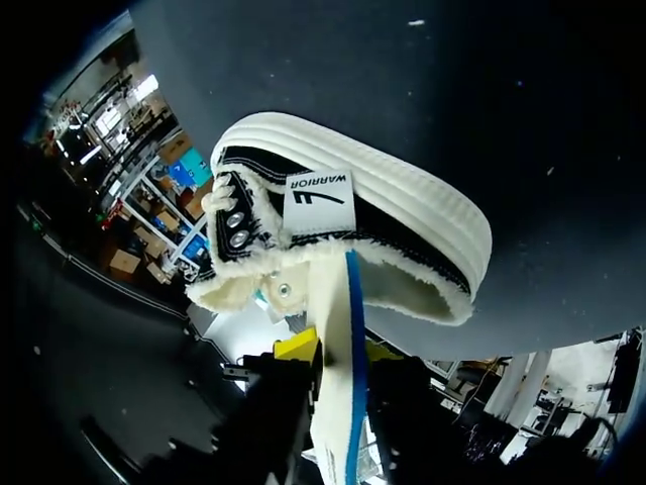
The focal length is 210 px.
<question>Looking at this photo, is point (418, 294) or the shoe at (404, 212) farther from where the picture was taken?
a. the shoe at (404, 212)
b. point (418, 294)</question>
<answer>b.</answer>
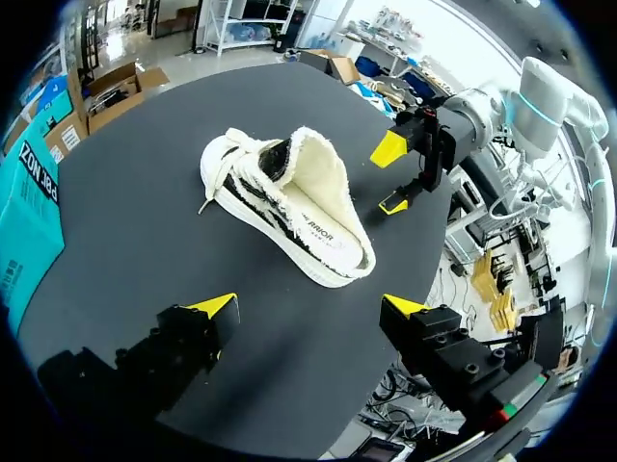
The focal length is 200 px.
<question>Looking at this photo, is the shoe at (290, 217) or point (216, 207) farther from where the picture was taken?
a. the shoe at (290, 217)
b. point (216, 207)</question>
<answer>b.</answer>
